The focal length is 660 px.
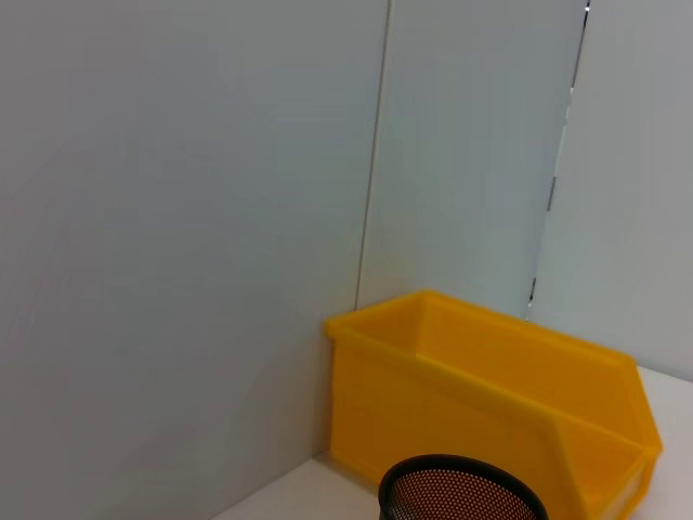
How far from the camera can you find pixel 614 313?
0.812 meters

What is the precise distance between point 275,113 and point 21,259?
0.174 m

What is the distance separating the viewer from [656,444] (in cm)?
48.2

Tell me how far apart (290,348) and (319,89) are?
0.183 m

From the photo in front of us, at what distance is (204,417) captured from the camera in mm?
425

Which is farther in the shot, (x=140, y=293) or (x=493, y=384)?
(x=493, y=384)

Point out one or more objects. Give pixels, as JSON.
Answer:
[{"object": "bin", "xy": [486, 379]}]

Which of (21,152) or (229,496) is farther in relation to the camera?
(229,496)

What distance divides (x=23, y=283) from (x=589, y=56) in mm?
686

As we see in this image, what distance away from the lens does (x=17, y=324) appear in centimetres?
31.0

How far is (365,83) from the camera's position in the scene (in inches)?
18.53

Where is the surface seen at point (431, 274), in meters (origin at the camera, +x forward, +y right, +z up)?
(0.628, 0.088, -0.012)

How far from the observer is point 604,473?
19.65 inches

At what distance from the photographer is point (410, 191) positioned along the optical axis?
21.96 inches

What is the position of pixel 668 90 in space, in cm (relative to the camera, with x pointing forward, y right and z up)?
(73.2, 36.2, 18.9)

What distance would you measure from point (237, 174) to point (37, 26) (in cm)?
13.9

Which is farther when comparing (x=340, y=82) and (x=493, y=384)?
(x=493, y=384)

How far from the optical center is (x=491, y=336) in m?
0.553
